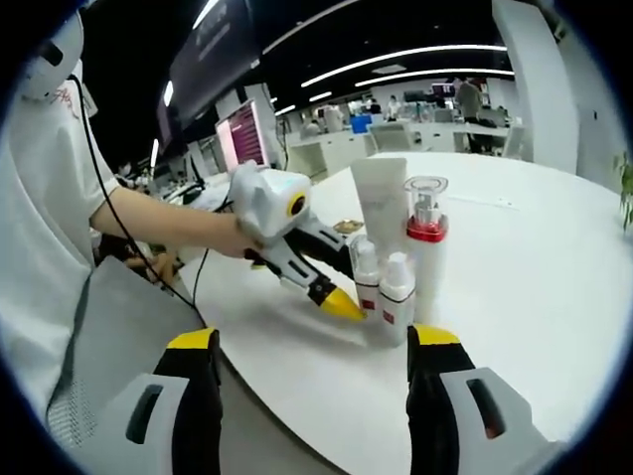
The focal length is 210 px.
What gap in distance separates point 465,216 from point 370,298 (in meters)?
0.351

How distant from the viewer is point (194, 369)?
0.064 m

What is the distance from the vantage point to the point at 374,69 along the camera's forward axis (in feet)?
13.917

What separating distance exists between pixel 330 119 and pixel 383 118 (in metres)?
2.054

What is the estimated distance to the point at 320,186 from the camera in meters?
0.824

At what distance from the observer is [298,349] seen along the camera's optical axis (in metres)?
0.241

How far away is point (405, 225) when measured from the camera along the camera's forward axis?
188 mm

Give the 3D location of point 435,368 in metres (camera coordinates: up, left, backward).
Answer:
(-0.053, -0.049, -0.063)

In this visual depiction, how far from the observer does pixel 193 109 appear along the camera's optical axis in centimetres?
60.9

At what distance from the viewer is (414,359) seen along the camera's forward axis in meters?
0.076

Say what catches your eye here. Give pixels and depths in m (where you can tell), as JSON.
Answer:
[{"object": "white shirt", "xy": [39, 247]}, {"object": "small bottles", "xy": [367, 272], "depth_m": 0.193}]

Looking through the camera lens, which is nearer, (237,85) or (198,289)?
(198,289)

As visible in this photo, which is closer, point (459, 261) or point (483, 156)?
point (459, 261)

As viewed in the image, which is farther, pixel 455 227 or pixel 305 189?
pixel 455 227

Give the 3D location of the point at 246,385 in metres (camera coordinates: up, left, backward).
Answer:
(-0.189, 0.088, -0.210)

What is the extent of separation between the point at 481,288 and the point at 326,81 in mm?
6193

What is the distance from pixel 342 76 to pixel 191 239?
20.625ft

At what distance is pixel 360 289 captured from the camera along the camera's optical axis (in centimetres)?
20.5
